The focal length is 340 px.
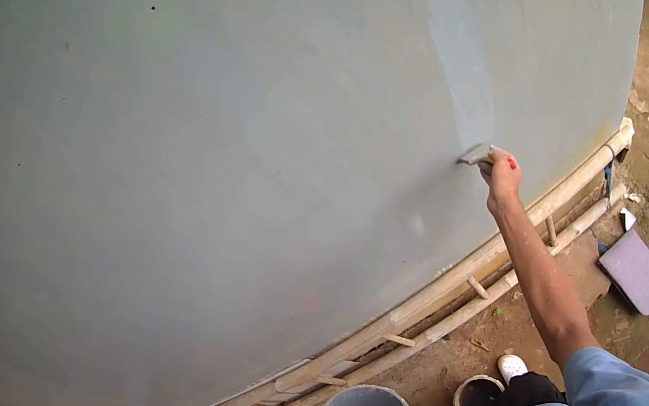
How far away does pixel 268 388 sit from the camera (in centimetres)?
132.1

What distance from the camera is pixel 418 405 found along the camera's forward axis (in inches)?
55.06

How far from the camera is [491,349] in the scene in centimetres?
134.5

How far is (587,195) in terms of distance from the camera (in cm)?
137.4

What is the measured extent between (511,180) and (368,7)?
373mm

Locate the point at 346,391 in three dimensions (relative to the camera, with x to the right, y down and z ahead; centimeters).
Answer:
(3.5, 39.0, 61.7)

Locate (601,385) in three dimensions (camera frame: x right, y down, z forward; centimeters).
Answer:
(25.9, 18.4, 20.5)

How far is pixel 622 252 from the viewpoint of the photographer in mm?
1101

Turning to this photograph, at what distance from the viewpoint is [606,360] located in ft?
0.797

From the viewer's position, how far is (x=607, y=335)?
1043 mm

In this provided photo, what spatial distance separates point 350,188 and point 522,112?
1.524ft

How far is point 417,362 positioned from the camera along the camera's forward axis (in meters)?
1.484

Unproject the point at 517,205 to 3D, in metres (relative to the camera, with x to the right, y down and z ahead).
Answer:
(0.314, 0.007, 0.487)

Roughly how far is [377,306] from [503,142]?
72.7 centimetres

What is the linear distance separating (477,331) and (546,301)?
119.1cm

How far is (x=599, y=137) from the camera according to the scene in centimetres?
94.4
